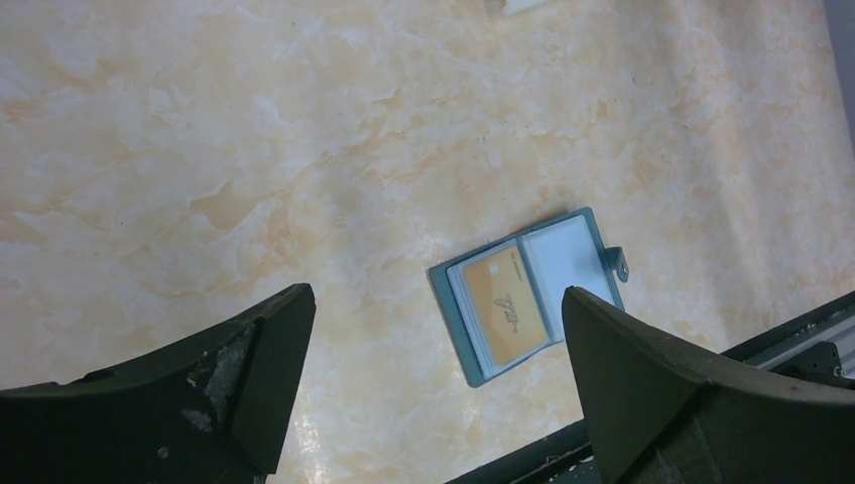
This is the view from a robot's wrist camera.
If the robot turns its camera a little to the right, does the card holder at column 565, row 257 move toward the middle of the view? Yes.
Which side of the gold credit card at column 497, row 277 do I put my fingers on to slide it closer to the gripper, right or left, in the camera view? Right.
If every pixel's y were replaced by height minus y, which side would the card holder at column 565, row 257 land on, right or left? Right.
